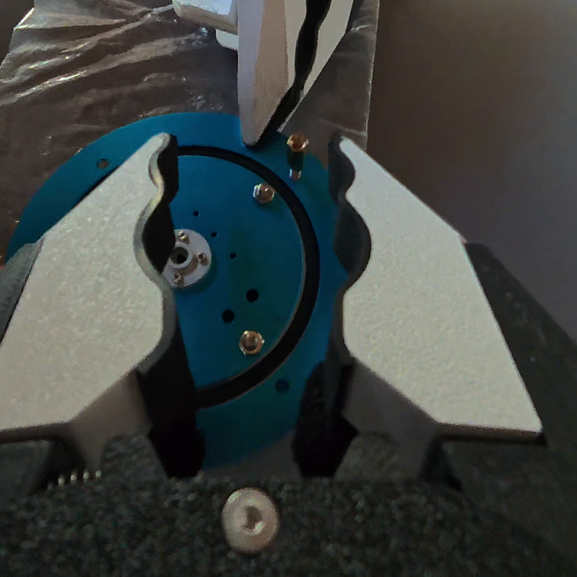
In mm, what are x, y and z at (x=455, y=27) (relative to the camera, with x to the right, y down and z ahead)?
(82, -129, 217)

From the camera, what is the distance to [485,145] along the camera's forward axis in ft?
0.66

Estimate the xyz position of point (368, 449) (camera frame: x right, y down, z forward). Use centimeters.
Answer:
(1.0, 1.8, 6.5)

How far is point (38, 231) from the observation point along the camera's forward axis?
0.16 metres

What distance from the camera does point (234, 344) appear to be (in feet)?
0.50

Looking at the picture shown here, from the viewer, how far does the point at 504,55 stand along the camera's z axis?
0.699 ft

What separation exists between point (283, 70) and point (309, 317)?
0.08 metres

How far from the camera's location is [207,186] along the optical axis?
16.5 centimetres

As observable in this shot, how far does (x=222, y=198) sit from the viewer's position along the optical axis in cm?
16.4

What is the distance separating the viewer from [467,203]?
0.19 metres

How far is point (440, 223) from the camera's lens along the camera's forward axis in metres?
0.10

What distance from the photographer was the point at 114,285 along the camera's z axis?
0.08 m

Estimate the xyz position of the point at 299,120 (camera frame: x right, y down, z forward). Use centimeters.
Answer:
(0.5, -7.6, 20.1)
